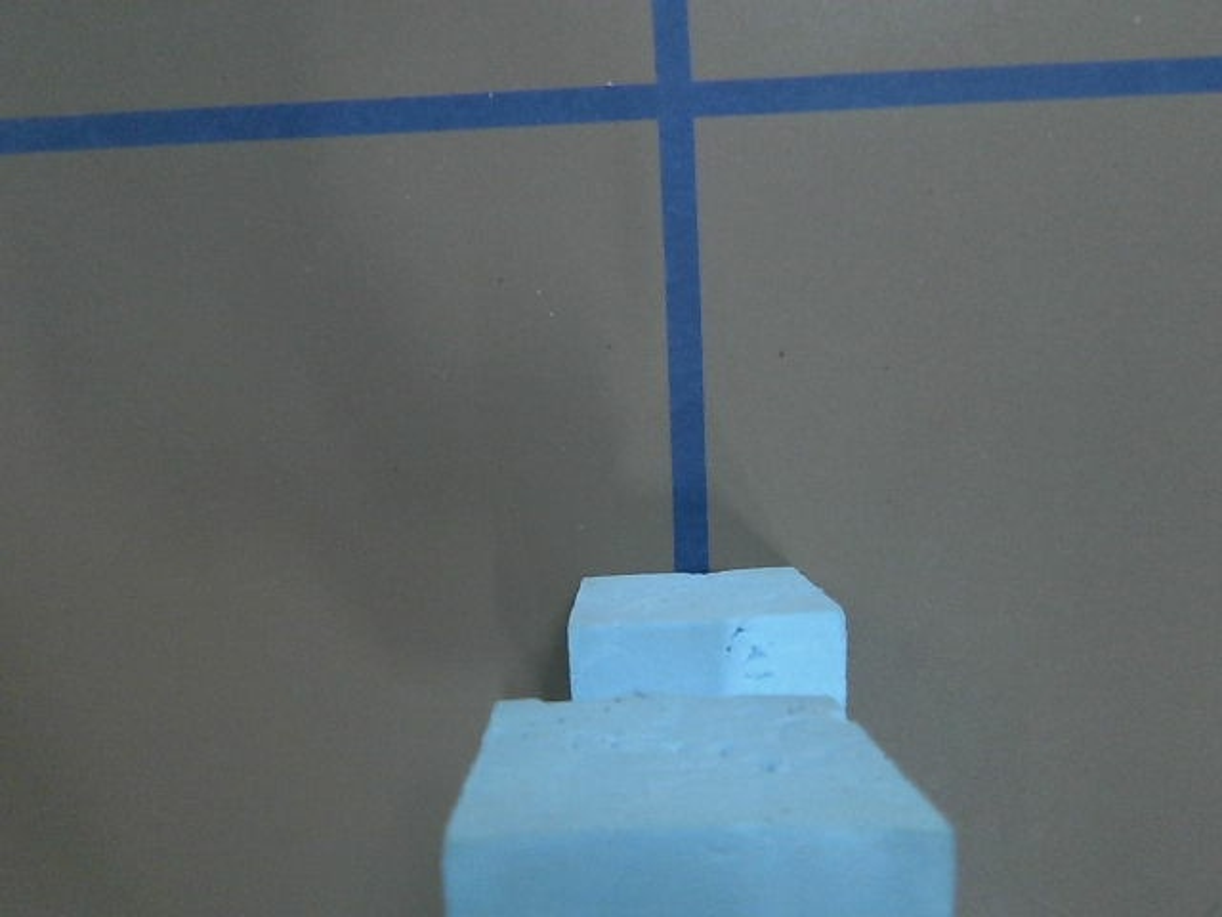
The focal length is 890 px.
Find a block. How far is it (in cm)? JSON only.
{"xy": [625, 807], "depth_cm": 12.3}
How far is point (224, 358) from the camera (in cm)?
25.4
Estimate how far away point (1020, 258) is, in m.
0.250
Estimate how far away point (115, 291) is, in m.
0.254
